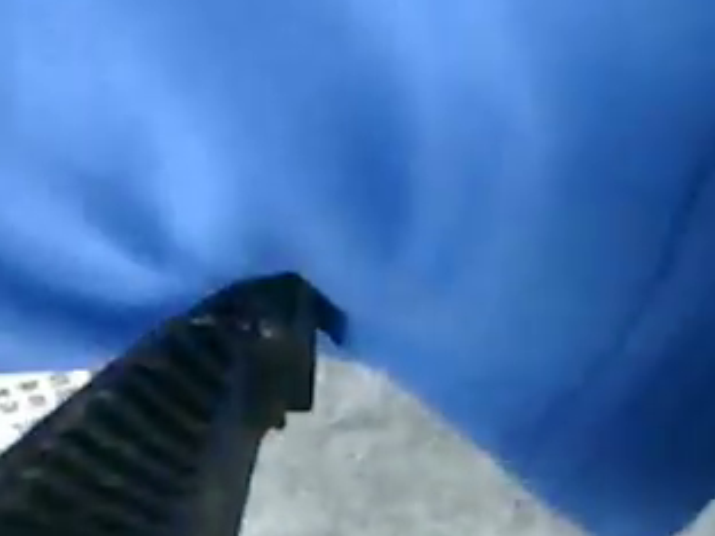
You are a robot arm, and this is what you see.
Guess how far the spot at (x=381, y=383) is from the lens. (in mm)
128
How far is it from the spot at (x=509, y=221) over to the spot at (x=365, y=35), in mm?
26
For the log: distance between the spot at (x=393, y=243) and the spot at (x=381, y=383), in mm?
19
I want the depth gap: how far behind the spot at (x=642, y=74) is the spot at (x=544, y=360), in mm?
23
i need the depth for the spot at (x=509, y=221)
(in mm)
112
At what distance from the camera does the spot at (x=466, y=427) appear, in mm?
132
Can you tell how far the spot at (x=365, y=35) is from the camera, in mm?
103
